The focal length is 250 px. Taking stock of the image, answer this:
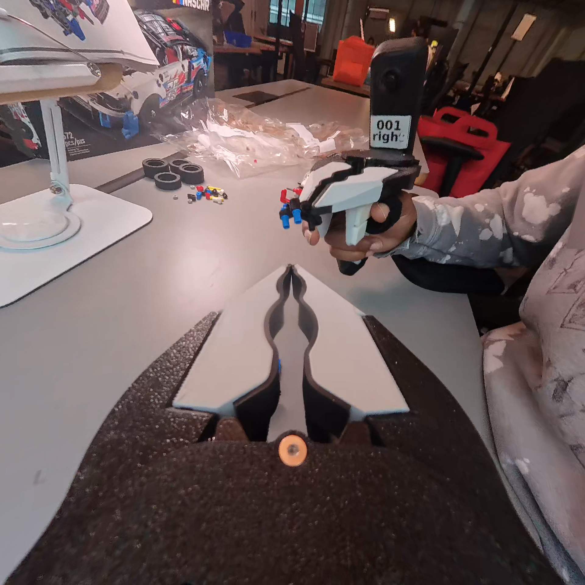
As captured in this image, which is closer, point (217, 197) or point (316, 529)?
point (316, 529)

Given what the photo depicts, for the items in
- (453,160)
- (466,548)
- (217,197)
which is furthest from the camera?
(453,160)

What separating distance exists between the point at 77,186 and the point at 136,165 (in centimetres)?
12.5

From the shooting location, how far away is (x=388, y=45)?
0.206m

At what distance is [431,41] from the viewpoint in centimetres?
385.0

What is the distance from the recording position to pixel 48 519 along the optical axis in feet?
0.484

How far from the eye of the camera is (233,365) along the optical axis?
0.075m

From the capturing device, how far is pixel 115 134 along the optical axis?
0.485 metres

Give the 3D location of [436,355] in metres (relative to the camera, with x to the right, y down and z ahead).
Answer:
(0.164, 0.072, 0.280)

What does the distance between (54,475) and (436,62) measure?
14.854 feet

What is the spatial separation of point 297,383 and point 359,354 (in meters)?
0.167

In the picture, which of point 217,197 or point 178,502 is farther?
point 217,197

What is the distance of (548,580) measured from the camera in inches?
1.56

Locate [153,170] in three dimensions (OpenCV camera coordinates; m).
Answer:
(-0.249, -0.219, 0.441)

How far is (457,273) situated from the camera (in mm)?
363

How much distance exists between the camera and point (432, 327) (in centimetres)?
31.0

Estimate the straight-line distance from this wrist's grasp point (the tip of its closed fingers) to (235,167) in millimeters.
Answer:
449

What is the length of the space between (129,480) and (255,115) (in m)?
0.786

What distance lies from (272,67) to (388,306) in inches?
184.95

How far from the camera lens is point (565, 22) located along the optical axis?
12.843ft

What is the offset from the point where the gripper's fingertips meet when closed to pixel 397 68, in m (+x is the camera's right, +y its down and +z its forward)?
(0.088, -0.175, 0.055)

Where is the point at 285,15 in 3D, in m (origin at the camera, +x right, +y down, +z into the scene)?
(-0.127, -4.893, 4.338)

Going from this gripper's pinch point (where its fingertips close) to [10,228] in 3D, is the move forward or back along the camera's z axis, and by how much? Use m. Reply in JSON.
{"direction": "forward", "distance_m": 0.139}

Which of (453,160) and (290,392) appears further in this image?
(453,160)

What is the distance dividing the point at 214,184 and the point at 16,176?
298 millimetres

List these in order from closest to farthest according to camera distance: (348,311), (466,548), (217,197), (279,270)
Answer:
(466,548), (348,311), (279,270), (217,197)

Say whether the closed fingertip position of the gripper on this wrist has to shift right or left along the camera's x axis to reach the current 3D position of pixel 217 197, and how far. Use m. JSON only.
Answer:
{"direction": "left", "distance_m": 0.133}
